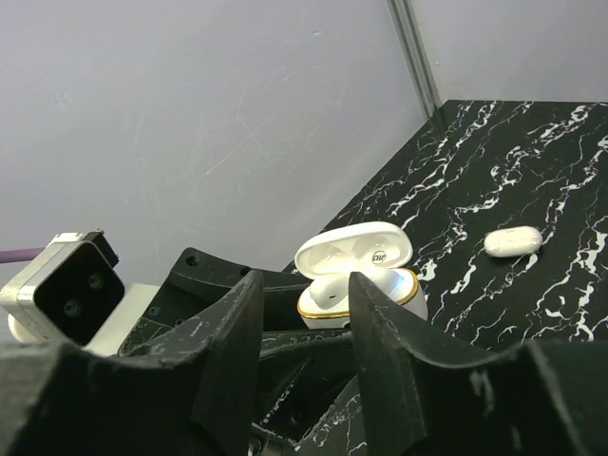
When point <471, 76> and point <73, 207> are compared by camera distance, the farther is point <471, 76>.
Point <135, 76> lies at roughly 503 mm from the camera.
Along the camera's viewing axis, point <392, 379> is 69 mm out.
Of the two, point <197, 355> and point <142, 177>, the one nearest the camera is point <197, 355>.
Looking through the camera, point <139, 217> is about 558 mm away.
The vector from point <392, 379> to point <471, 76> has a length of 812 mm.
